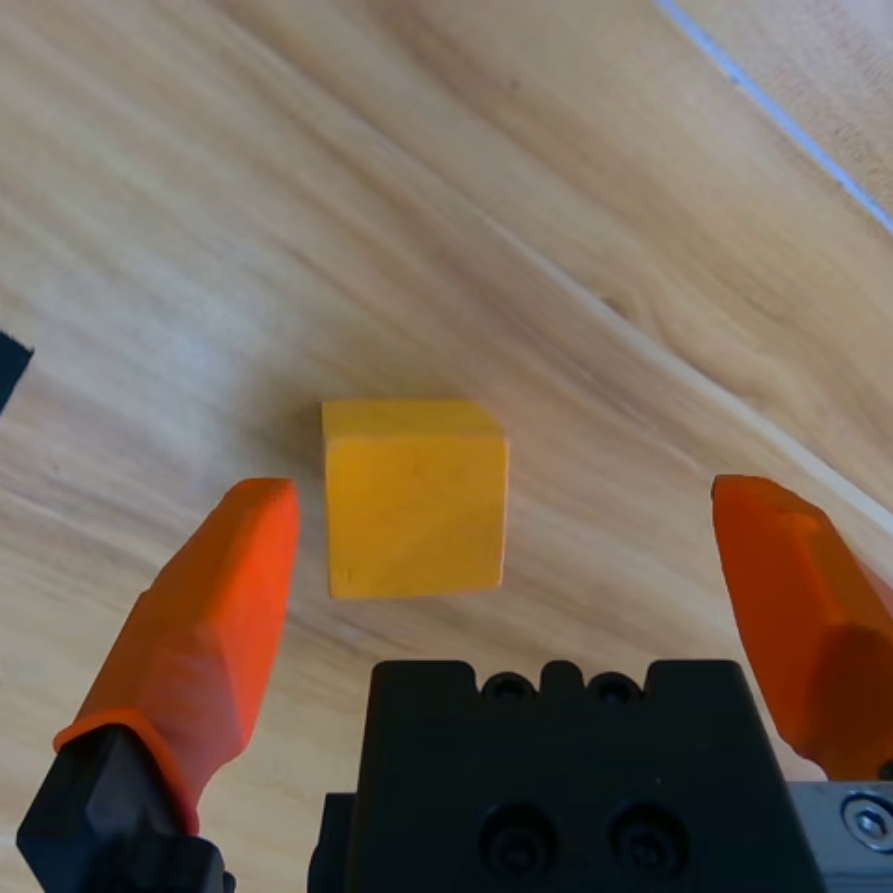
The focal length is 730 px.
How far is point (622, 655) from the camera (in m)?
0.235
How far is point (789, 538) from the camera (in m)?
0.121
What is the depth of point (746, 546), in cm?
13.5
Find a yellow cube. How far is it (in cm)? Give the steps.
Location: (413, 495)
Opposite edges: (326, 498), (506, 498)
Size in the image = 506 - 326 = 180 px
Physical size ≈ 4.0 cm
Distance = focal length · physical size / size in the image = 730 · 4.0 / 180 = 16.2 cm
